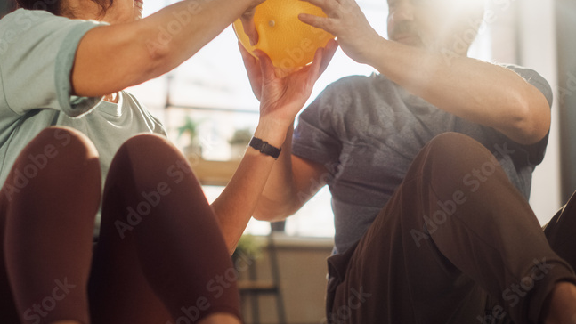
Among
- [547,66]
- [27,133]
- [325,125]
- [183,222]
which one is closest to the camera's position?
[183,222]

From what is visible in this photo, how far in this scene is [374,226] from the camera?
1.22 m

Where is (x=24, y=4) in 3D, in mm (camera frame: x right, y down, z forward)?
(-449, -268, 1189)

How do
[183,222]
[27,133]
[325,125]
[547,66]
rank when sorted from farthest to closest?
[547,66] → [325,125] → [27,133] → [183,222]

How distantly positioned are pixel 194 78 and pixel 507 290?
10.4 ft

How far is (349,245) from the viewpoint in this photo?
1412 mm

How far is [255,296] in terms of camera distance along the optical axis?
13.0 ft

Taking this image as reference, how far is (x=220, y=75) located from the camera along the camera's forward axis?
3.99m

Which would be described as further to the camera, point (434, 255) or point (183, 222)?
point (434, 255)

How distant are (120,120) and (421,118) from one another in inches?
25.4

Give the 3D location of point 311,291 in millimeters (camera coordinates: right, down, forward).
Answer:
(130, 737, 4119)

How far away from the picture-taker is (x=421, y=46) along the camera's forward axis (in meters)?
1.60

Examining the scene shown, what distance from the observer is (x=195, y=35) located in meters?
0.91

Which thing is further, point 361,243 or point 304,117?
point 304,117

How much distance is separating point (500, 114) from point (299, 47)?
0.36 metres

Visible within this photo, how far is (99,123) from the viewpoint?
3.76 ft

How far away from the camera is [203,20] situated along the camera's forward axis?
0.92 metres

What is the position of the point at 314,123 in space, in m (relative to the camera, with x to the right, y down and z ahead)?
(0.06, -0.08, 1.56)

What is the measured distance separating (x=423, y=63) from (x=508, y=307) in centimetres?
46

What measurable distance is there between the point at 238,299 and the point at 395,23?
3.12ft

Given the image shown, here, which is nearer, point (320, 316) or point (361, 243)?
point (361, 243)

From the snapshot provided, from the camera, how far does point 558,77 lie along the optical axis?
396 cm

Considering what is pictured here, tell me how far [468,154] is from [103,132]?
57cm
